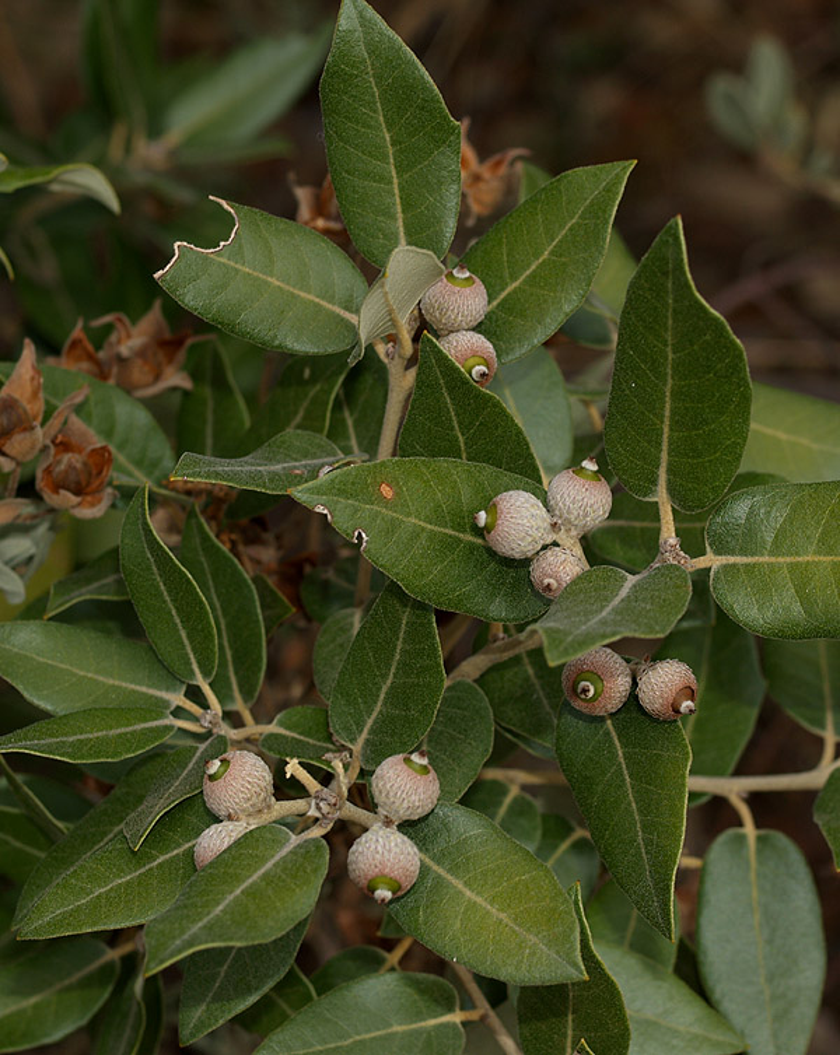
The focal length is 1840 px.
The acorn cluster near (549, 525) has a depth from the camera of 29.4 cm.
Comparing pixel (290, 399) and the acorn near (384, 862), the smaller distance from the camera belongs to the acorn near (384, 862).
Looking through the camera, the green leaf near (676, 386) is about 29.1 cm away.
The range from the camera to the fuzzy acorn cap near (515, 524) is 28.9 cm.
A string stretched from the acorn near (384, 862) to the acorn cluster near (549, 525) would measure 5.9 cm.
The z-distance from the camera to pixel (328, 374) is 35.3 cm.
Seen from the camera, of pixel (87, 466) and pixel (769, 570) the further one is pixel (87, 466).
